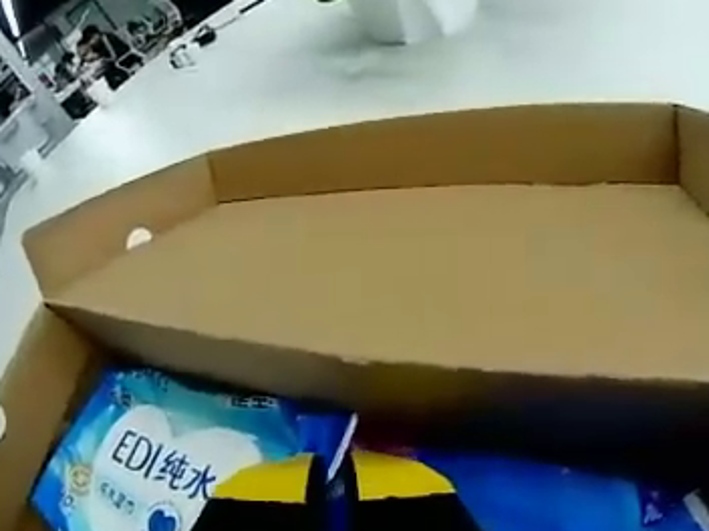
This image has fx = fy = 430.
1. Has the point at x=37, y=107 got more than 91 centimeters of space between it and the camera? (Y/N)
Y
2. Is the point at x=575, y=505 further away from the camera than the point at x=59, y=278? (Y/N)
N
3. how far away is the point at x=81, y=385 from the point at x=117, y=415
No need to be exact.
Roughly 3 centimeters.
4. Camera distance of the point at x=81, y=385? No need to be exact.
Roughly 19 centimeters from the viewpoint.
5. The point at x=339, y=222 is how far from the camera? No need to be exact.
Depth: 19 centimeters.
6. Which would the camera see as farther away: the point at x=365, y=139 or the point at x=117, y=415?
the point at x=365, y=139
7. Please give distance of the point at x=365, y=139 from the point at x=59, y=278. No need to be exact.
Estimated: 18 centimeters.
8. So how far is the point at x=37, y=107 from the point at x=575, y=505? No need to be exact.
Roughly 216 centimeters.
